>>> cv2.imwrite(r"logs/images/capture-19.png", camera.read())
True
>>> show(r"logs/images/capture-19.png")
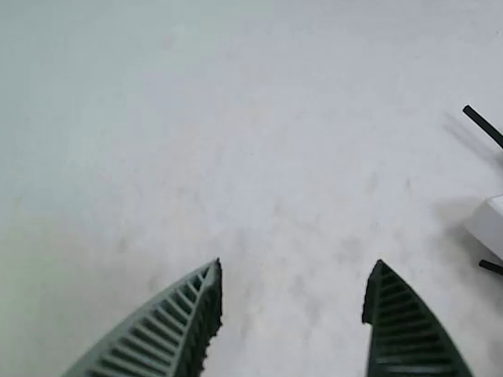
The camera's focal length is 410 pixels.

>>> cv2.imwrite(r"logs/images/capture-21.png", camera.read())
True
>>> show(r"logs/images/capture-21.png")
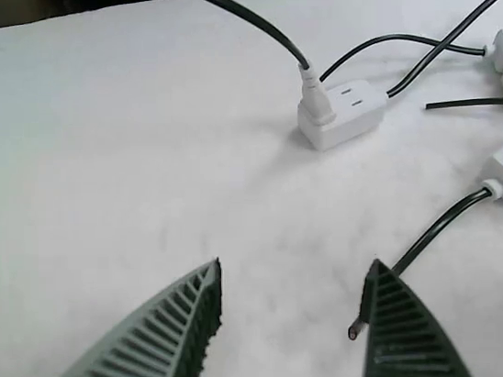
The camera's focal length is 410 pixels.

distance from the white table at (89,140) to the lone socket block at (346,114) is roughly 7.0 inches
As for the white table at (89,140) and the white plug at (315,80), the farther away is the white table.
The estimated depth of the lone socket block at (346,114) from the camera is 9.9 inches.
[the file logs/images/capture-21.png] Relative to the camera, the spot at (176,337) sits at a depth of 3.7 inches.
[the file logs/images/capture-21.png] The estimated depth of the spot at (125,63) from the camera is 13.7 inches.
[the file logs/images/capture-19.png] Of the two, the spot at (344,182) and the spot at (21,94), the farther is the spot at (21,94).
